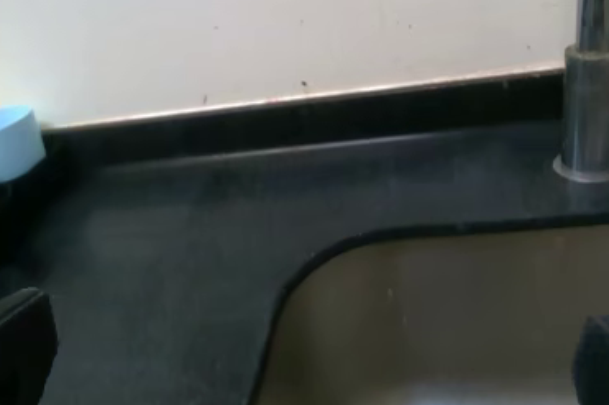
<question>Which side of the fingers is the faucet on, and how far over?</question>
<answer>Roughly 0.194 m right for the faucet.</answer>
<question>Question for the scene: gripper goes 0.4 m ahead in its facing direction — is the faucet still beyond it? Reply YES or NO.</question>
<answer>NO.</answer>
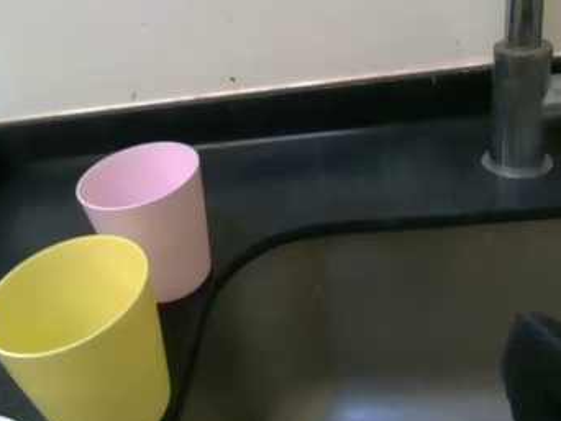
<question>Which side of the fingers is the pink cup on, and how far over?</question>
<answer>Roughly 0.084 m left for the pink cup.</answer>
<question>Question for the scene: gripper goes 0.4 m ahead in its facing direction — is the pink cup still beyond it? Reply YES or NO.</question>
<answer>NO.</answer>
